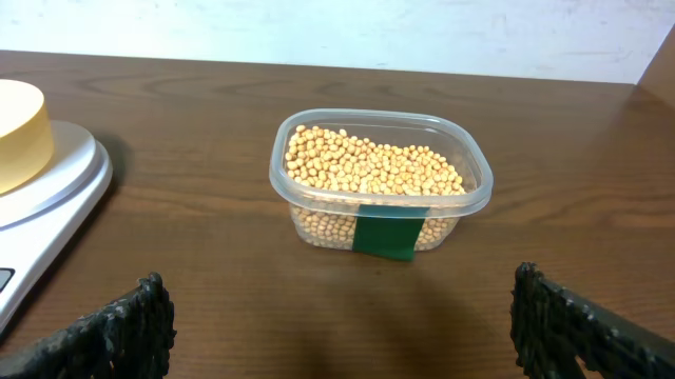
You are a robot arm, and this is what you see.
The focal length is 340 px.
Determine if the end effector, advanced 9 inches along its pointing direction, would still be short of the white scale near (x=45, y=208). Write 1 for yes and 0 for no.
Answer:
0
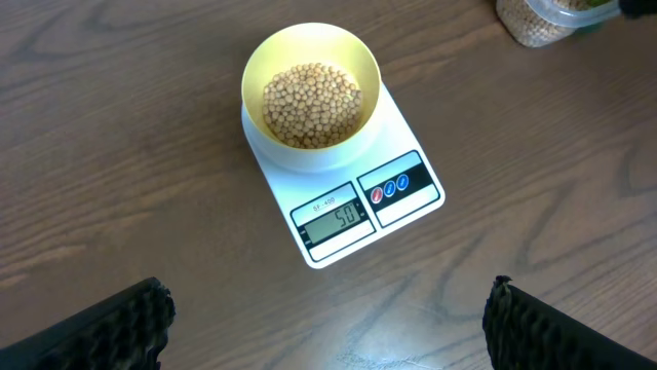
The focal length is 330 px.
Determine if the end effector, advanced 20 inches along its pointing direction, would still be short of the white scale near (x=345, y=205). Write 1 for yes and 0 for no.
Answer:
0
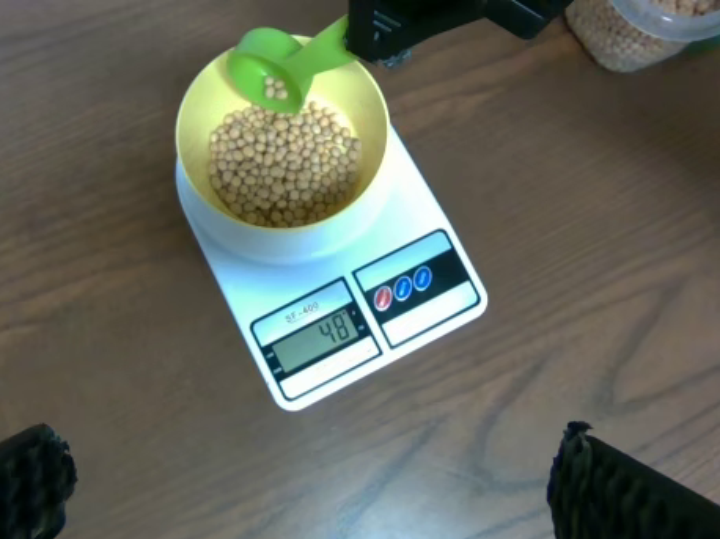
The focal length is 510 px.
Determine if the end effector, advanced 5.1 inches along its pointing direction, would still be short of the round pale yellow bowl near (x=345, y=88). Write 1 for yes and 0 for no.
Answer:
1
